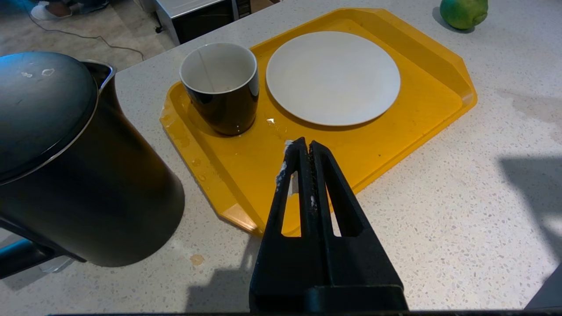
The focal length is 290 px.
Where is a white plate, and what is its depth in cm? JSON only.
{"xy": [332, 75], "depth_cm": 45.3}
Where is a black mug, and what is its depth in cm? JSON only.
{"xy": [219, 66], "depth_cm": 37.3}
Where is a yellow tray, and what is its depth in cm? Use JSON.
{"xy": [235, 163], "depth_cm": 37.8}
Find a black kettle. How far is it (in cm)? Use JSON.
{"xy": [92, 201], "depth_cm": 22.1}
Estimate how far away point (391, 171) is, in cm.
37.2
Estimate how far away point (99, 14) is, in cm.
206.0
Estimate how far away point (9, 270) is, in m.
0.26
